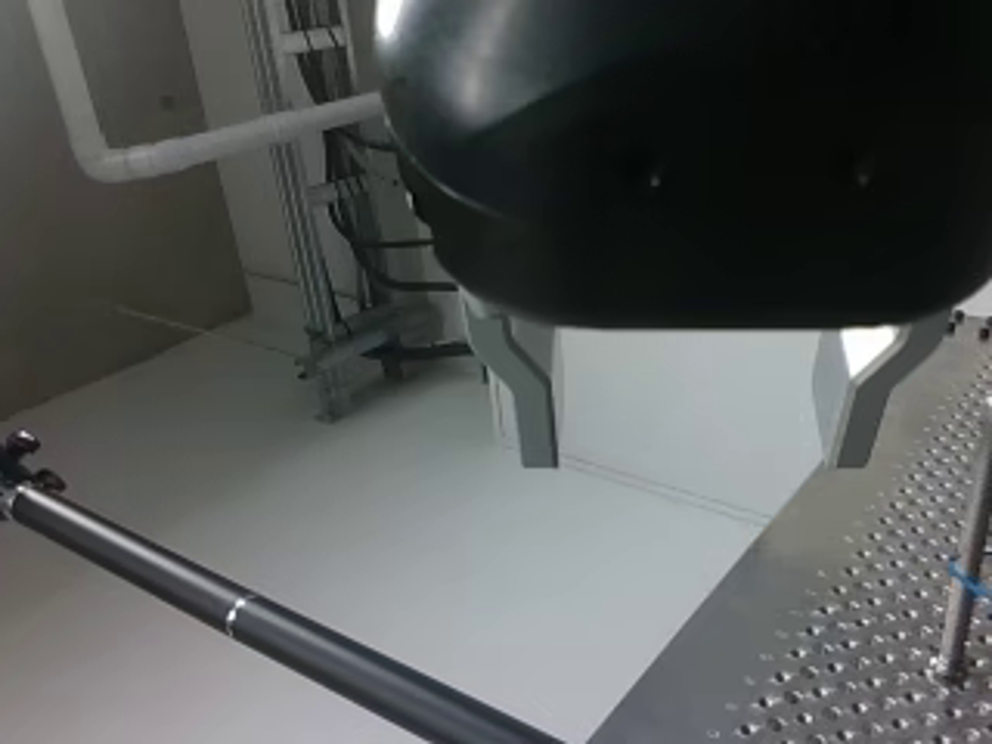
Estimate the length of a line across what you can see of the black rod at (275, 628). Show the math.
Actual size ≈ 2.8 cm
Edges: (264, 653), (285, 609)
Size in pixels = √((285 − 264)² + (653 − 609)²) = 49 px
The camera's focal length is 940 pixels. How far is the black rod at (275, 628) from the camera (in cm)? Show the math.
Distance from the camera = focal length × actual size ÷ size in pixels = 940 × 2.8 ÷ 49 = 53.7 cm
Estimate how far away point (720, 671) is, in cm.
48.5
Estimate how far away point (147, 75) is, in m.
2.372
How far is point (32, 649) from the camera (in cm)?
157.2
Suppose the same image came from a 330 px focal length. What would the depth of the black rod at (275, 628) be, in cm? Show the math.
Distance from the camera = focal length × actual size ÷ size in pixels = 330 × 2.8 ÷ 49 = 18.9 cm
